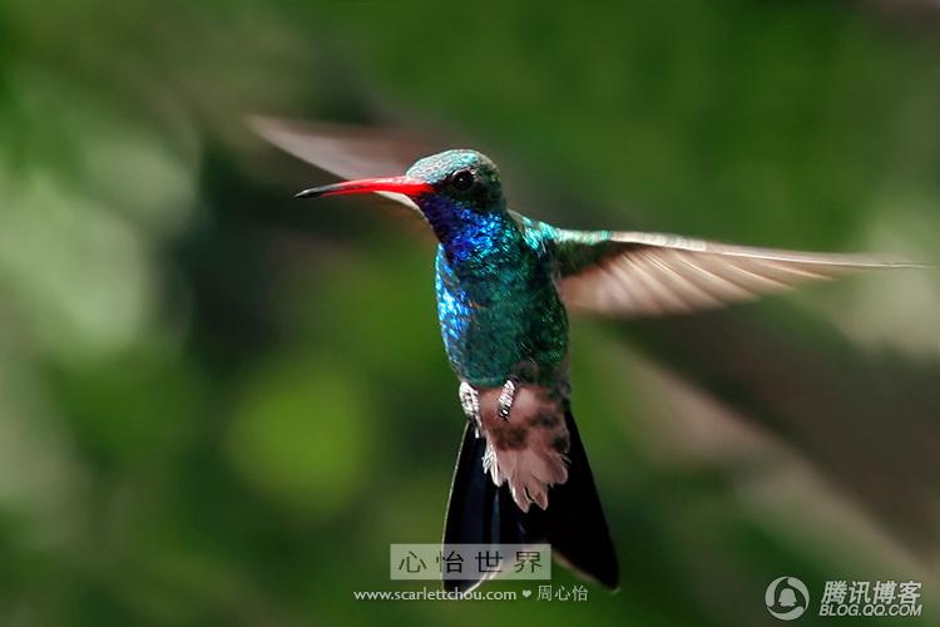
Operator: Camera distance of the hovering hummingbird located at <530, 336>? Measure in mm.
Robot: 274 millimetres
